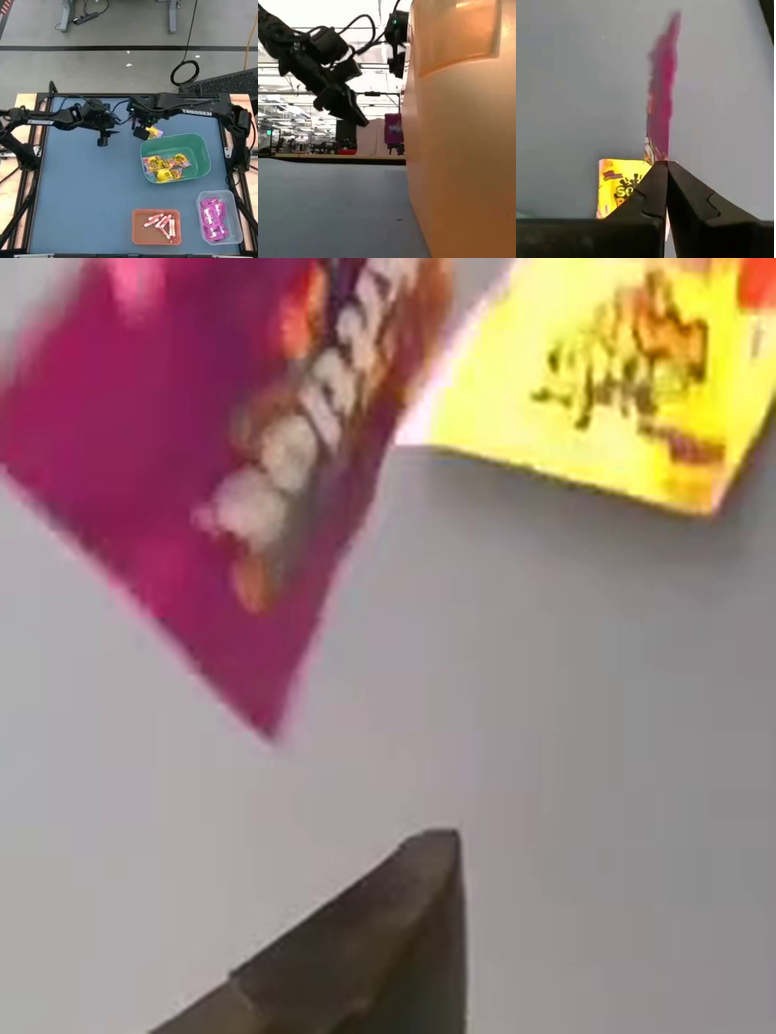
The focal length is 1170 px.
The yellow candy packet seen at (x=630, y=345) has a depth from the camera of twenty-five centimetres.
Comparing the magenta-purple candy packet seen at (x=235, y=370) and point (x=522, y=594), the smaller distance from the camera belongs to the magenta-purple candy packet seen at (x=235, y=370).
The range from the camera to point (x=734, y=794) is twenty centimetres.
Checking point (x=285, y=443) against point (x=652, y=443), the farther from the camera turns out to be point (x=652, y=443).
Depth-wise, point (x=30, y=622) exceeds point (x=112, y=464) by sixteen centimetres.
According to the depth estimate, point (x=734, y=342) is twenty-five centimetres from the camera.
